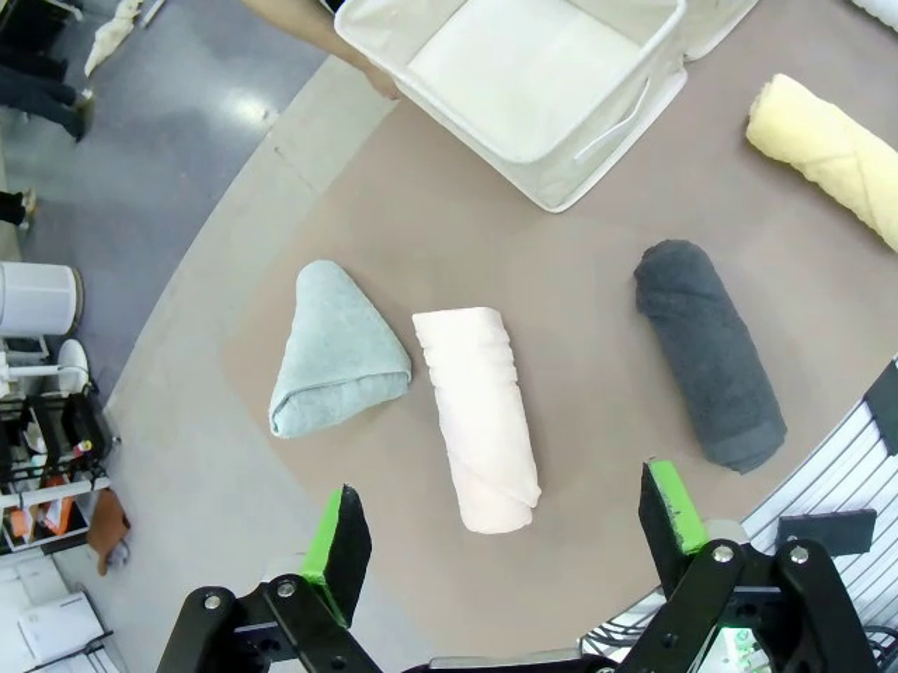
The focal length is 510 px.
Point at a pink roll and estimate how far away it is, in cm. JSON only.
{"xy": [479, 418], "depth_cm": 45.9}
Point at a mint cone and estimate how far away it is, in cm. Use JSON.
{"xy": [336, 349], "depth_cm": 46.1}
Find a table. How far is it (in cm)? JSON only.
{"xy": [561, 275], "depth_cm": 49.7}
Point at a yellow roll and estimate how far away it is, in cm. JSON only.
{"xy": [828, 140], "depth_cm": 32.5}
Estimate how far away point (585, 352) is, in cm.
48.9
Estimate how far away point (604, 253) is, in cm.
48.0
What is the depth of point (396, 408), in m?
0.57
